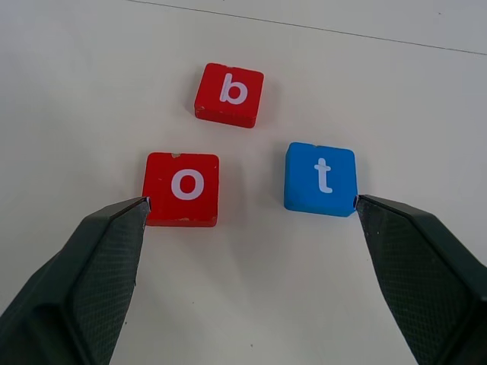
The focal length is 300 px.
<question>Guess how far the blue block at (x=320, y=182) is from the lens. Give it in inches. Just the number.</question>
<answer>5.5</answer>
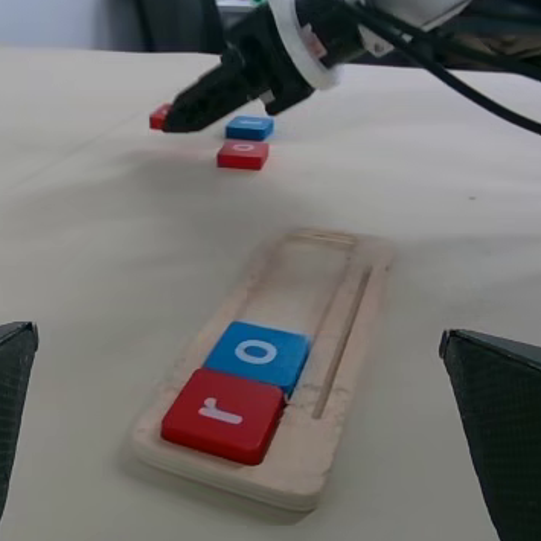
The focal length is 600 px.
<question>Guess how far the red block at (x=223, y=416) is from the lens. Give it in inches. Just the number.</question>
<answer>6.8</answer>
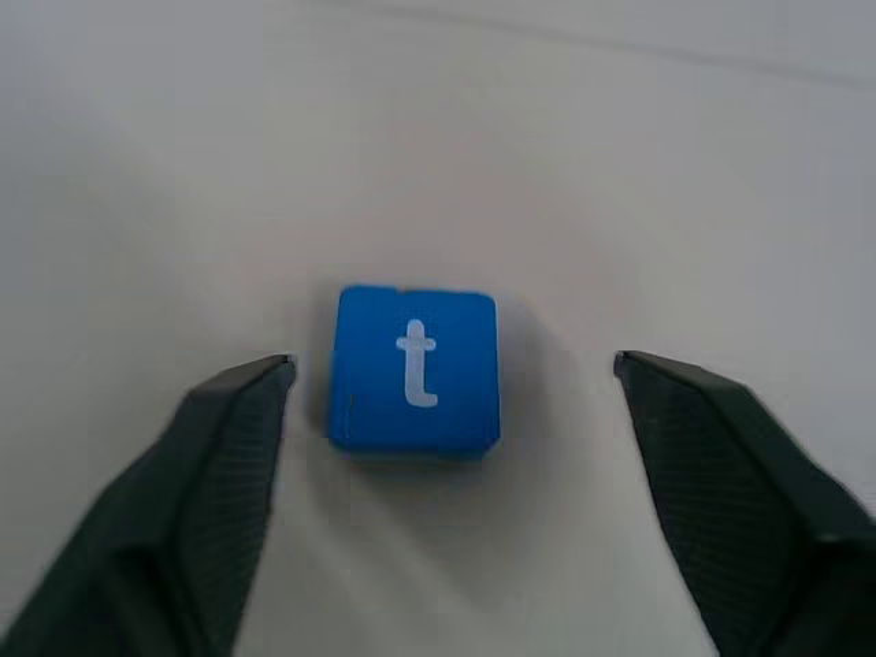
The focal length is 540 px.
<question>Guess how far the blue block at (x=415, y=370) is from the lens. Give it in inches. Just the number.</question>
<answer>4.1</answer>
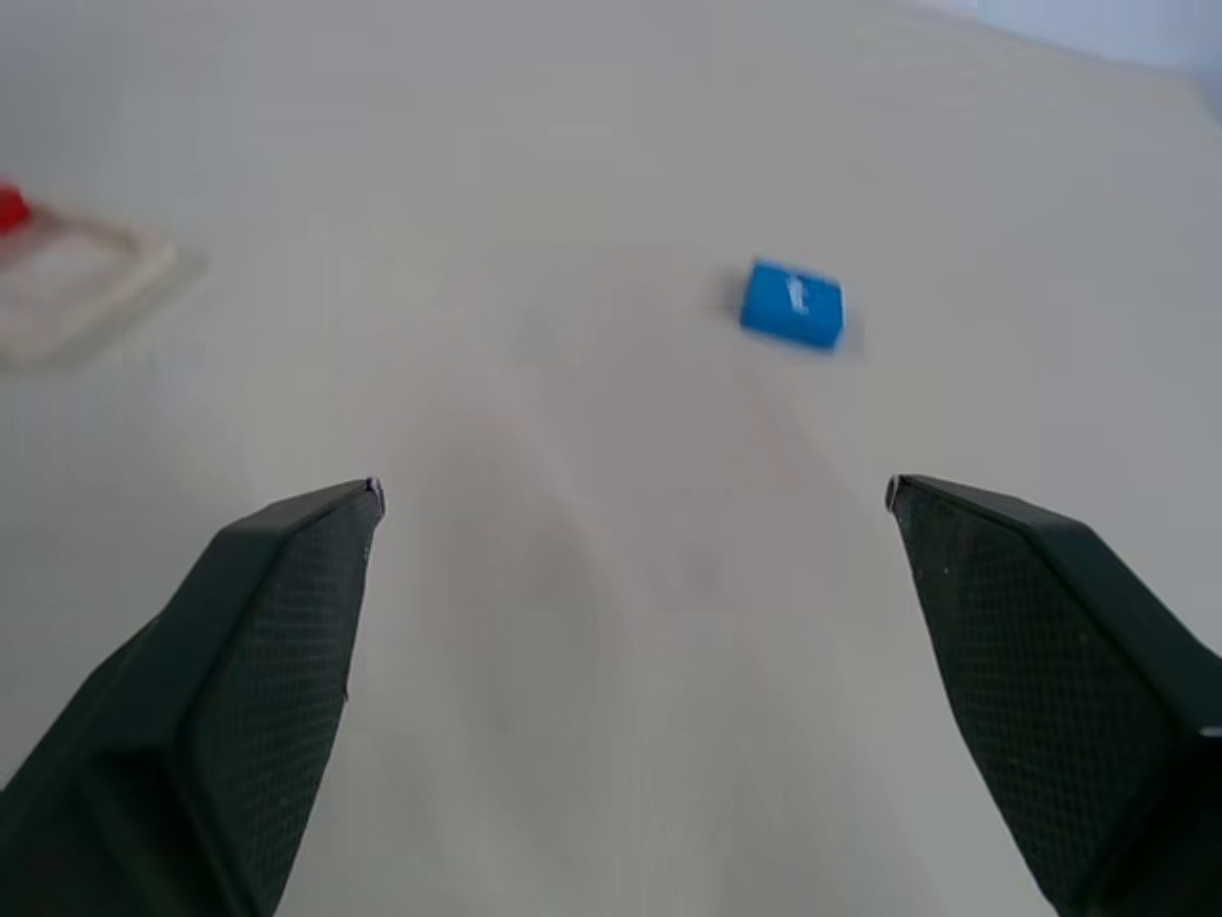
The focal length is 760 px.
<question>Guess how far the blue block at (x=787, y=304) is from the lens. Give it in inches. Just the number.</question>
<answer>9.1</answer>
